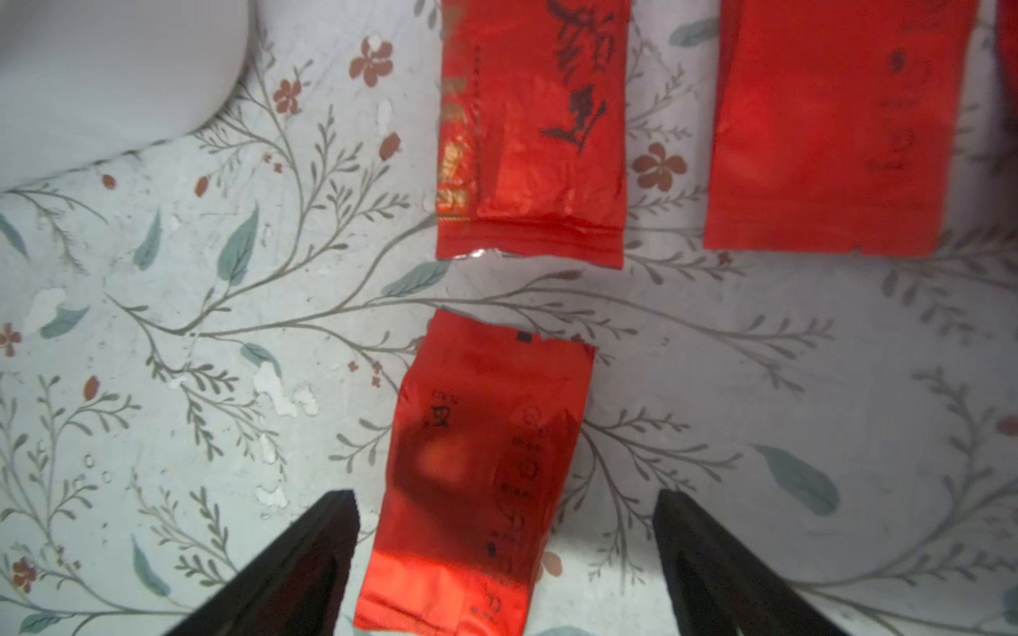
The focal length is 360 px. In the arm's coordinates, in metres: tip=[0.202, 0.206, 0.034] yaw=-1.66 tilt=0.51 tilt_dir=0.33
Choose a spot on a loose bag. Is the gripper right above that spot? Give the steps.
Loose bag: at (484, 468)
Where the gripper would land: (513, 499)
Error right in the picture ≈ -0.009 m
Error up in the picture ≈ 0.008 m
Picture right, in the arm's axes = (cos(yaw), sin(yaw)) = (cos(-1.66), sin(-1.66)) = (-0.089, -0.996)
Picture up, in the arm's axes = (-sin(yaw), cos(yaw)) = (0.996, -0.089)
Move = error right × picture right + error up × picture up = -0.009 × (-0.089, -0.996) + 0.008 × (0.996, -0.089) = (0.009, 0.008) m
Goal = tip + move = (0.202, 0.206) + (0.009, 0.008) = (0.211, 0.214) m
Distance to move = √(0.009² + 0.008²) = 0.012 m
Lined up (within 0.02 m)? 0.012 < 0.02, so yes
